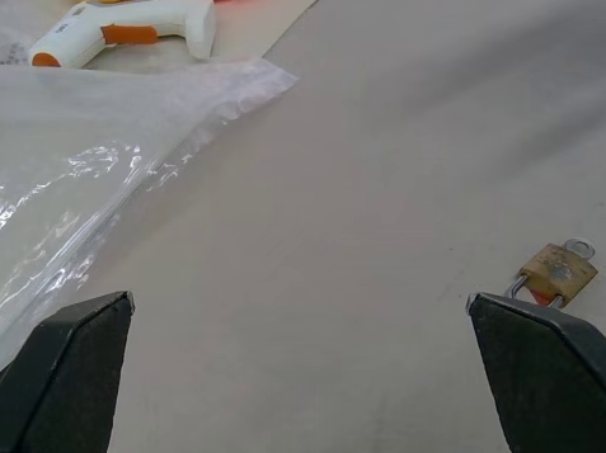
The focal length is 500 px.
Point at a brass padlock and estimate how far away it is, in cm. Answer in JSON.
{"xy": [558, 273], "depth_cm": 21.1}
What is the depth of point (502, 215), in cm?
24.4
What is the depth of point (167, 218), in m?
0.27
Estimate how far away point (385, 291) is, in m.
0.22
